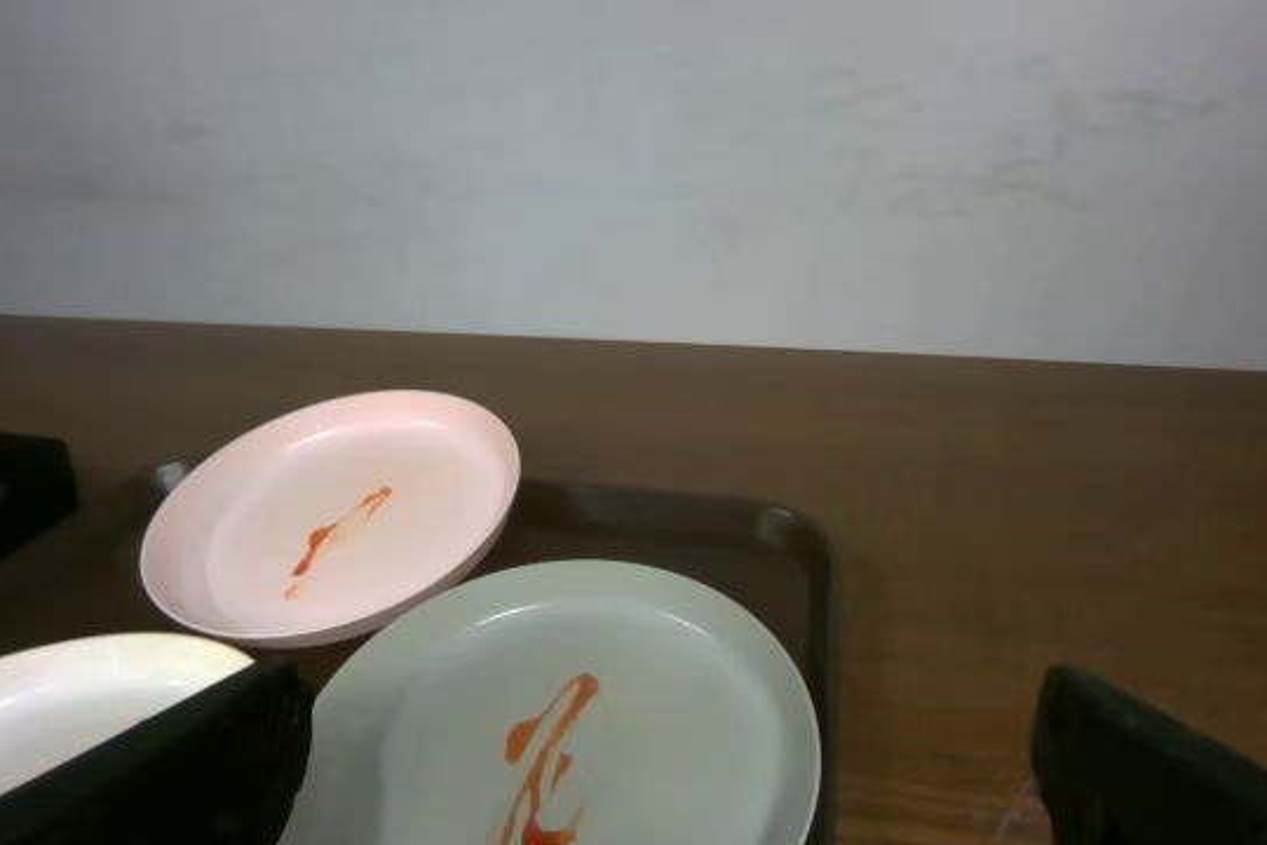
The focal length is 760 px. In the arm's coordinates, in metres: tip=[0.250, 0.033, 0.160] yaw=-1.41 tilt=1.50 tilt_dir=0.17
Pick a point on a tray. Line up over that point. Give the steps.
Tray: at (59, 595)
Going straight down, the gripper lands: below the image
Gap right in the image ~ -0.313 m
Gap up in the image ~ 0.220 m
Image right, in the arm's axes = (cos(yaw), sin(yaw)) = (cos(-1.41), sin(-1.41)) = (0.160, -0.987)
Image up, in the arm's axes = (-sin(yaw), cos(yaw)) = (0.987, 0.160)
Move = gap right * image right + gap up * image up = -0.313 * (0.160, -0.987) + 0.220 * (0.987, 0.160) = (0.167, 0.344) m
Goal = tip + move = (0.250, 0.033) + (0.167, 0.344) = (0.417, 0.377) m
Distance to move = sqrt(0.167**2 + 0.344**2) = 0.382 m
Already lined up (within 0.02 m)? 0.382 >= 0.02, so no
